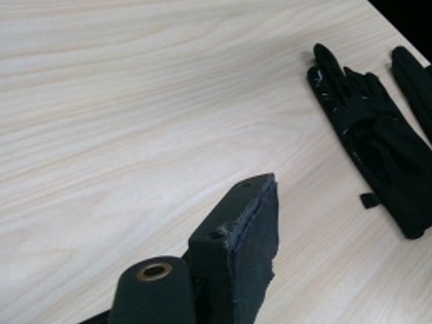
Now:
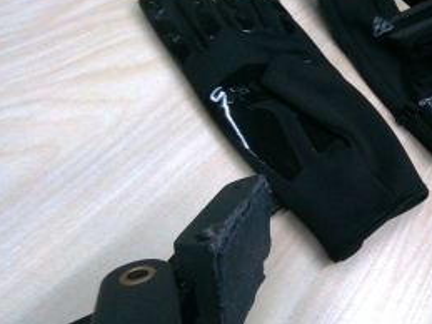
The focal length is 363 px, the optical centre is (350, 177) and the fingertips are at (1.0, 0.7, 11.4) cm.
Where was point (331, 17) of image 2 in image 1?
[408, 93]
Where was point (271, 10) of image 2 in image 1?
[376, 86]
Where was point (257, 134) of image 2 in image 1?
[368, 159]
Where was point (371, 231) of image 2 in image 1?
[430, 224]
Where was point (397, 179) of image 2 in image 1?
out of view
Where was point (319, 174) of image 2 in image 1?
[401, 187]
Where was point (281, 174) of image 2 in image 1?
[382, 183]
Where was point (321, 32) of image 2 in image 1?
[402, 102]
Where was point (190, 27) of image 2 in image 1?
[335, 92]
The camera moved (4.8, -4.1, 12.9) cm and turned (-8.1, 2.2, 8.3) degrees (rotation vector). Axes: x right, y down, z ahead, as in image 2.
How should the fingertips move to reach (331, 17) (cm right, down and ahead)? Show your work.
Match in image 1: (408, 93)
Lens distortion: small
With the camera's turn undone = (408, 93) rotated by (8.1, -2.2, -8.3) degrees = (379, 30)
Shift in x = 379 - 331 = 48 px
Pixels from centre = 379 - 350 = 29 px
Depth = (focal length · move right - pixels from centre · move ahead) / shift = (363 · 4.8 - 29 · 12.9) / 48 = (1742.4 - 374.1) / 48 = 1368.3 / 48 = 28.5 cm
Right of the camera = (x - centre x) · depth / focal length = (331 - 350) · 28.5 / 363 = -1.5 cm
Down from the camera = (y - centre y) · depth / focal length = (17 - 177) · 28.5 / 363 = -12.6 cm
Offset = (right, down, depth) - fingertips = (-1.5, -12.6, 28.5) - (1.0, 0.7, 11.4) = (-2.5, -13.3, 17.1) cm
If I closed now, would that point be between the fingertips? no
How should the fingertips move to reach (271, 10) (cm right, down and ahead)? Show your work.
Match in image 1: (376, 86)
Lens distortion: small
With the camera's turn undone = (376, 86) rotated by (8.1, -2.2, -8.3) degrees = (345, 27)
Shift in x = 345 - 271 = 74 px
Pixels from centre = 345 - 350 = -5 px
Depth = (focal length · move right - pixels from centre · move ahead) / shift = (363 · 4.8 - (-5) · 12.9) / 74 = (1742.4 - (-64.5)) / 74 = 1806.9 / 74 = 24.4 cm
Right of the camera = (x - centre x) · depth / focal length = (271 - 350) · 24.4 / 363 = -5.3 cm
Down from the camera = (y - centre y) · depth / focal length = (10 - 177) · 24.4 / 363 = -11.2 cm
Offset = (right, down, depth) - fingertips = (-5.3, -11.2, 24.4) - (1.0, 0.7, 11.4) = (-6.3, -11.9, 13.0) cm
If I closed now, would that point be between the fingertips? no
